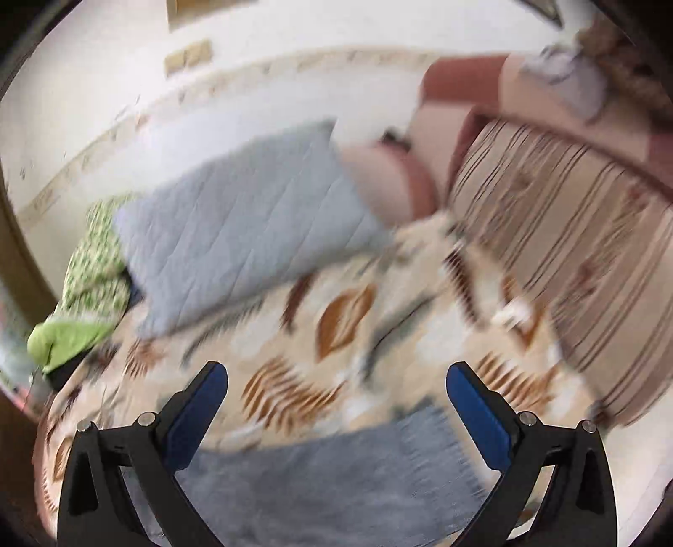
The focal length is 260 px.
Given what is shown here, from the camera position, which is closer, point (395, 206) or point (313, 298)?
point (313, 298)

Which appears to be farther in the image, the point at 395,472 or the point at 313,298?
the point at 313,298

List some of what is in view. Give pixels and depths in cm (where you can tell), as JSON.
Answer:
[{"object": "grey quilted pillow", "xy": [240, 236], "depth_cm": 51.7}, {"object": "striped cushion", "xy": [560, 236]}, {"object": "green patterned cloth", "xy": [93, 269]}]

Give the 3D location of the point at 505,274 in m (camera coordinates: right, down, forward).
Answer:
(0.355, -0.030, 0.453)

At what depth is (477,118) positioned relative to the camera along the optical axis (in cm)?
54.8

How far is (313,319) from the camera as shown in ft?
1.589

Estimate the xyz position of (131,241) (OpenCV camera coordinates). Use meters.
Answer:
(-0.504, -0.117, 0.483)

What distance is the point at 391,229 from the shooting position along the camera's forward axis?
2.261 feet

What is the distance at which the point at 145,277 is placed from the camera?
1.589 ft

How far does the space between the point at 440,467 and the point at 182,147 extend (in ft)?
3.420

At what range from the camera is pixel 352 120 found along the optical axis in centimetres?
77.8

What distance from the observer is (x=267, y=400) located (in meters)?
0.366

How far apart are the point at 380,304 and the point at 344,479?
315 millimetres

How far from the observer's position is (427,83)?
2.272ft

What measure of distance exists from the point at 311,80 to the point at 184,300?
78.2 cm

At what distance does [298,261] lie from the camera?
0.544 m

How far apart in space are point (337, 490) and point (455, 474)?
142mm

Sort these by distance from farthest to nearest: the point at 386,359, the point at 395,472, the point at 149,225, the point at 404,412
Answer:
1. the point at 149,225
2. the point at 386,359
3. the point at 404,412
4. the point at 395,472
